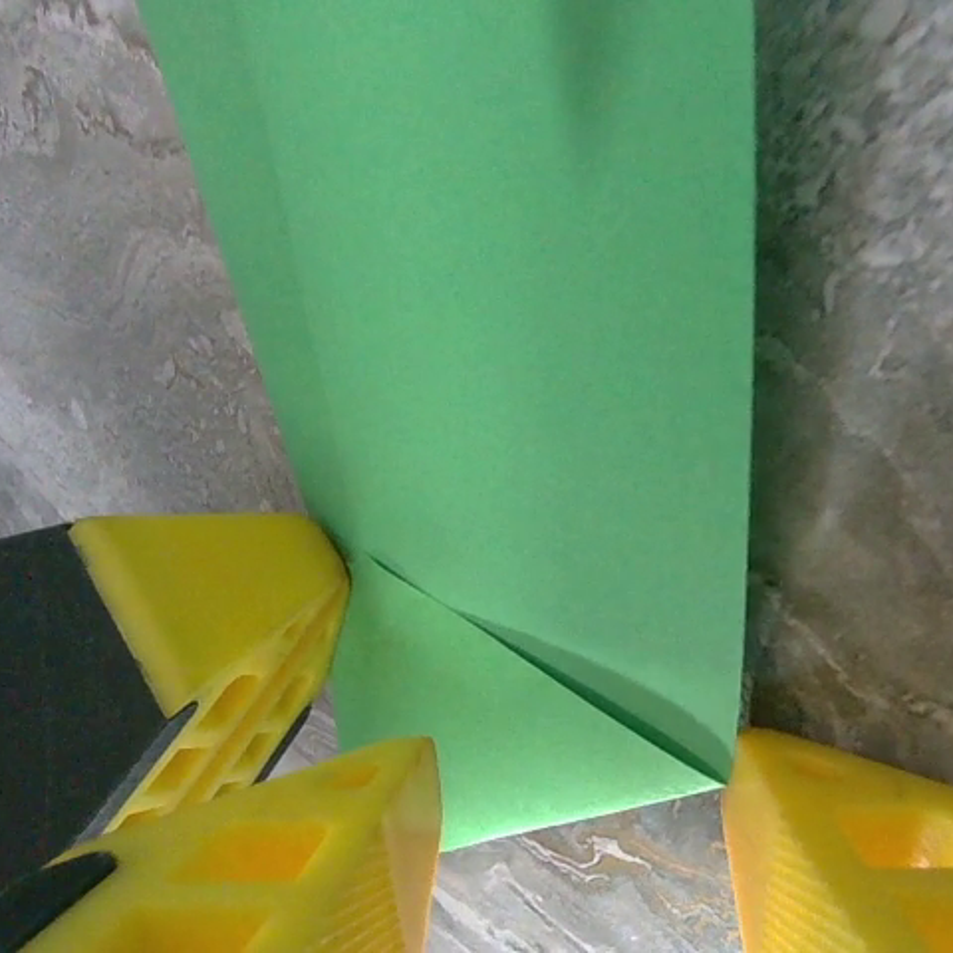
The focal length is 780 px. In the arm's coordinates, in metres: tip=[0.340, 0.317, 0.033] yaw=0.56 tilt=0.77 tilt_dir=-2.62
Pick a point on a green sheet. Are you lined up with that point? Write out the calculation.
Green sheet: at (481, 203)
Going straight down, the gripper lands at: (644, 721)
Gap right in the picture ≈ -0.023 m
Gap up in the picture ≈ 0.064 m
Picture right, in the arm's axes = (cos(yaw), sin(yaw)) = (cos(0.56), sin(0.56)) = (0.847, 0.531)
Picture up, in the arm's axes = (-sin(yaw), cos(yaw)) = (-0.531, 0.847)
Move = gap right · picture right + gap up · picture up = -0.023 · (0.847, 0.531) + 0.064 · (-0.531, 0.847) = (-0.053, 0.042) m
Target = tip + move = (0.340, 0.317) + (-0.053, 0.042) = (0.287, 0.359) m
Distance to move = √((-0.053)² + 0.042²) = 0.068 m
Lined up (within 0.02 m)? 0.068 ≥ 0.02, so no
